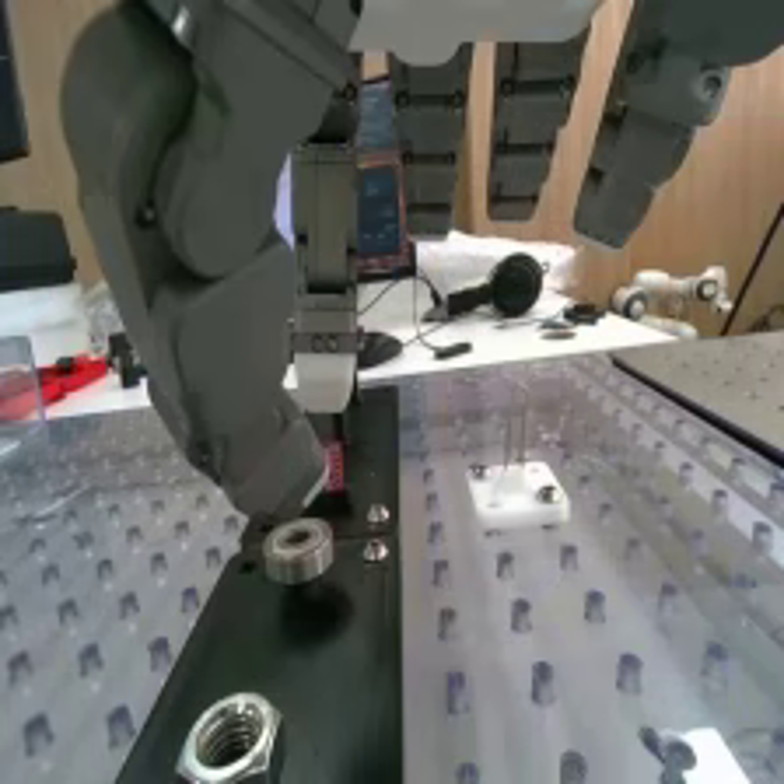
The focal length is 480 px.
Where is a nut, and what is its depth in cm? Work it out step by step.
Location: (229, 740)
Edges: (187, 738), (278, 738)
Apparent span = 278 − 187 = 91 px
Real span ≈ 1.8 cm
Depth = focal length × real span ÷ apparent span = 480 × 1.8 ÷ 91 = 9.5 cm
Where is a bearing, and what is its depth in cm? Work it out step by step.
Location: (299, 551)
Edges: (264, 551), (330, 551)
Apparent span = 330 − 264 = 66 px
Real span ≈ 2.2 cm
Depth = focal length × real span ÷ apparent span = 480 × 2.2 ÷ 66 = 16.0 cm
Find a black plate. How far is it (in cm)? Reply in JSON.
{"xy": [355, 684], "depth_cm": 12.9}
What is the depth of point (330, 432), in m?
0.300
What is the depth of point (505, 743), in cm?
11.9
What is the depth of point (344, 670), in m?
0.134
